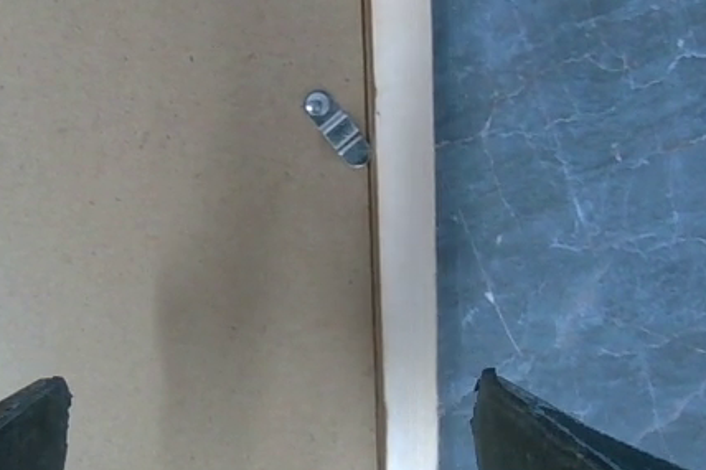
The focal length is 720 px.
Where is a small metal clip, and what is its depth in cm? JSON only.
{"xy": [325, 112], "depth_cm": 19.4}
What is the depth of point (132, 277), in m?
0.201
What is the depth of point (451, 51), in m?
0.192
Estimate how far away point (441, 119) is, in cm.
19.6
